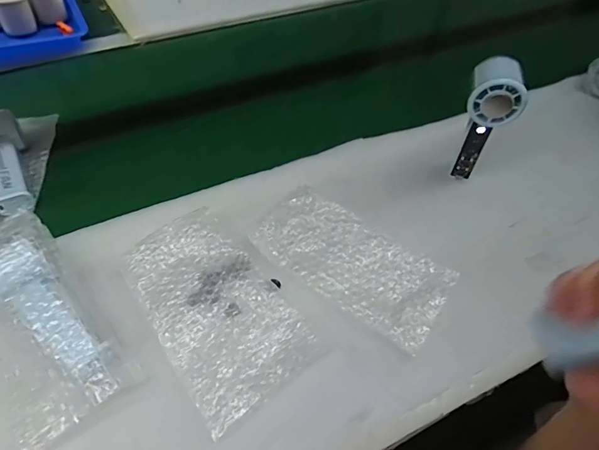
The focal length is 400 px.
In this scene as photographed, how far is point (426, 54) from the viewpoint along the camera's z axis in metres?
1.054

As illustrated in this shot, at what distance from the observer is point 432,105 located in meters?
1.142

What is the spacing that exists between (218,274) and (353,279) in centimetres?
14.3

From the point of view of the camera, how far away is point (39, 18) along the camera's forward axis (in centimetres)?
70.9

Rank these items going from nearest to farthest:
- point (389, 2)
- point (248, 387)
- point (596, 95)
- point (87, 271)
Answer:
1. point (248, 387)
2. point (87, 271)
3. point (596, 95)
4. point (389, 2)

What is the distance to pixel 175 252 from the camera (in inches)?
16.69

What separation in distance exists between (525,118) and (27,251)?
763 millimetres

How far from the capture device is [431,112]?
1.154m

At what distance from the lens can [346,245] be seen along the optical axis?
0.453 meters

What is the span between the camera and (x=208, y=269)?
1.360 ft

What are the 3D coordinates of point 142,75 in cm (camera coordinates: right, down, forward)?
(-27.4, -26.0, 69.4)

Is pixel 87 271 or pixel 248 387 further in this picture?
pixel 87 271

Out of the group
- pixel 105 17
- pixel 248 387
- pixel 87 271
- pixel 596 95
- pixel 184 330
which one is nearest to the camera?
pixel 248 387

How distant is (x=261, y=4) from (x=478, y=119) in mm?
745

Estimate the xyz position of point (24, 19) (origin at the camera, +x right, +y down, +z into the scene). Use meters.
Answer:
(-0.478, -0.356, 0.690)

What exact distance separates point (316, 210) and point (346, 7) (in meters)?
0.520

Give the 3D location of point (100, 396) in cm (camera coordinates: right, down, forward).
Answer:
(-15.8, 13.6, 31.6)

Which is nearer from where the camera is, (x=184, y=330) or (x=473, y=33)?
(x=184, y=330)

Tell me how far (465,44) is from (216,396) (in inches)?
38.25

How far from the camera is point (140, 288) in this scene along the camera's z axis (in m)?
0.397

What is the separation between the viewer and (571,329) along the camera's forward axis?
23.1 cm

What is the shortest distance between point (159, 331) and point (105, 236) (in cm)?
14.5

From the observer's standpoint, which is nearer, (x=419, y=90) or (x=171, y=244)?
(x=171, y=244)
